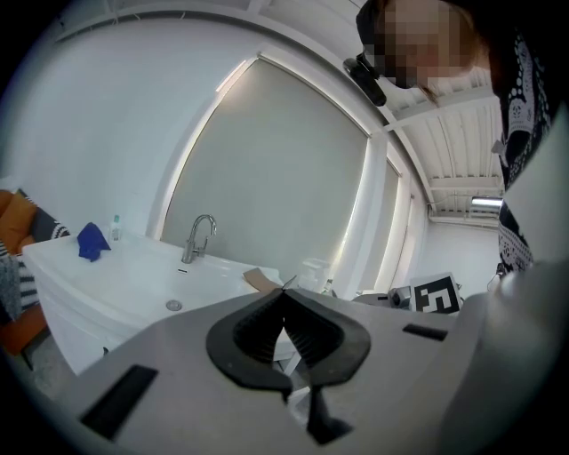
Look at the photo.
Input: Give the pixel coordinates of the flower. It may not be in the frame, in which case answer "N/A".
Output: N/A
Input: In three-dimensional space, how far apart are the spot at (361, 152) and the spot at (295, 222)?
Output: Roughly 50.3 inches.
